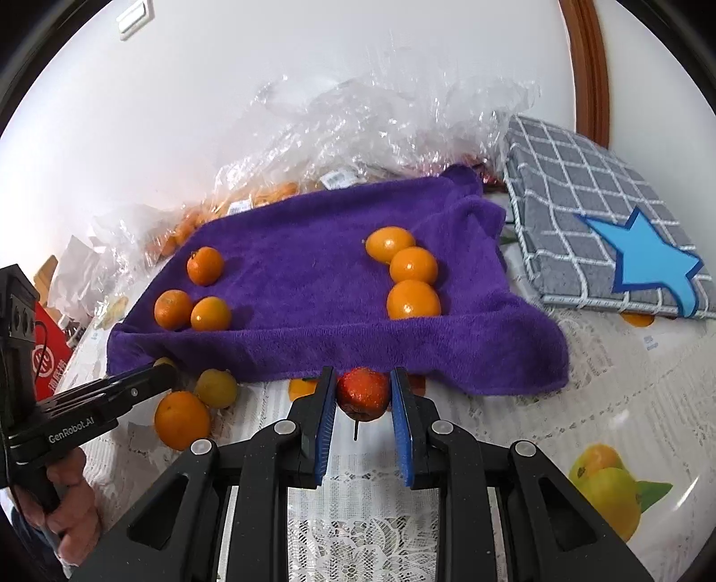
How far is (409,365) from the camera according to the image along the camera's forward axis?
0.143 m

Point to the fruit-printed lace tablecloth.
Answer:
(581, 403)

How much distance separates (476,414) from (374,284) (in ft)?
0.392

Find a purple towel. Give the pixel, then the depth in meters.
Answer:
(313, 268), 0.243 meters

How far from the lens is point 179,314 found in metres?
0.212

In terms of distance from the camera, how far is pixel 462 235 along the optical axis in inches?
7.68

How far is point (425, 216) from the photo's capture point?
0.821ft

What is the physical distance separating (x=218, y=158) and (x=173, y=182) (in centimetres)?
12.0

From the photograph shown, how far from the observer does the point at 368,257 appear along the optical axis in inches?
9.24

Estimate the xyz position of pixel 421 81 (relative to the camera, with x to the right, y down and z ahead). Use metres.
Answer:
(0.065, -0.245, 0.227)

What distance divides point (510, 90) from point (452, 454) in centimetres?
39.3

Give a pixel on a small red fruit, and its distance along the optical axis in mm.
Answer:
(362, 394), 106 mm

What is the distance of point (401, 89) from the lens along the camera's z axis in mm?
238

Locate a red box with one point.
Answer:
[49, 358]

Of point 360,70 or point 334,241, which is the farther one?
point 360,70

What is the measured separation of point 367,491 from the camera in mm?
109

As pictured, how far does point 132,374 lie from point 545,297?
0.898 feet

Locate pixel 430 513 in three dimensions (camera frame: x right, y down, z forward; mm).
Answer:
(31, 94, 95)

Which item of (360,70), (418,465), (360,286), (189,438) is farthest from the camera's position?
(360,70)

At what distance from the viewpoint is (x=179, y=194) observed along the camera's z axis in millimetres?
432

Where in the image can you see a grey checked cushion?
(595, 223)

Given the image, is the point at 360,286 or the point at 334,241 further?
the point at 334,241
